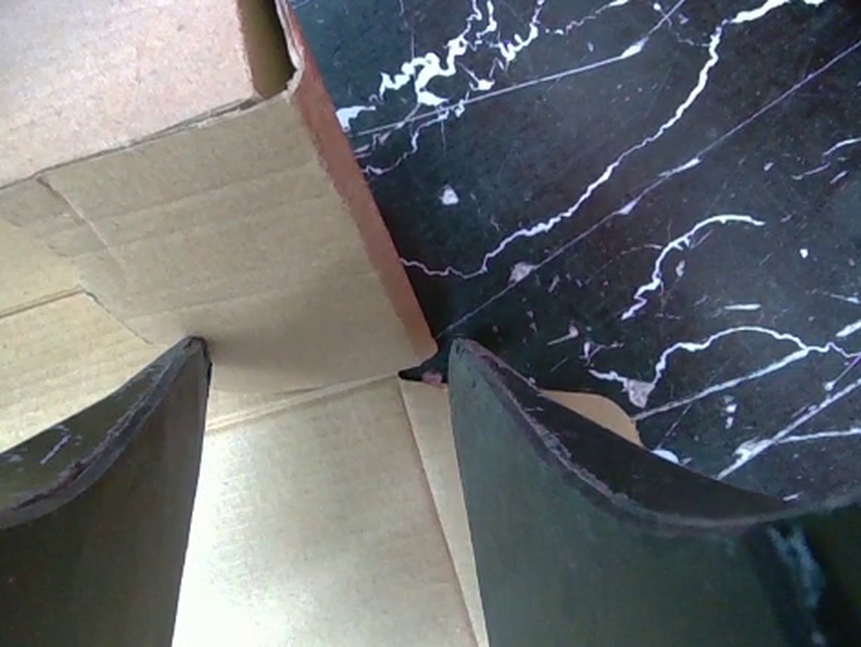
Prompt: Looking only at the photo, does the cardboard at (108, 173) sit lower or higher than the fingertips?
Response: higher

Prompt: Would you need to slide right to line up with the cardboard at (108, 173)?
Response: no

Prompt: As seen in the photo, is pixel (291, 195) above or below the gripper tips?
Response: above

